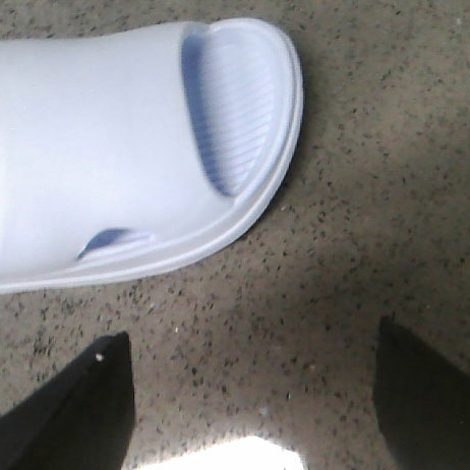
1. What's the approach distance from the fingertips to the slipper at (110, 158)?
0.100 m.
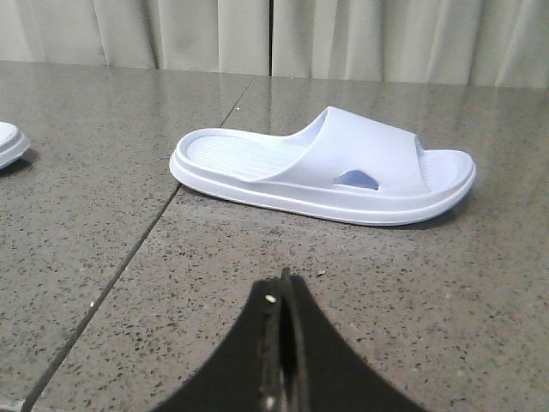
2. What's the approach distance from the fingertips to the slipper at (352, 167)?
0.190 m.
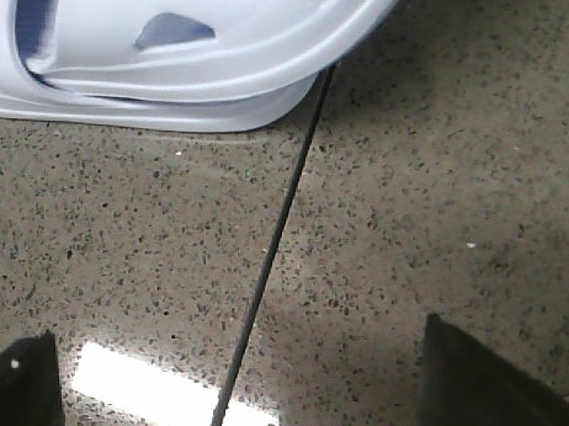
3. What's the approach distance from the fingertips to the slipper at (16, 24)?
0.174 m.
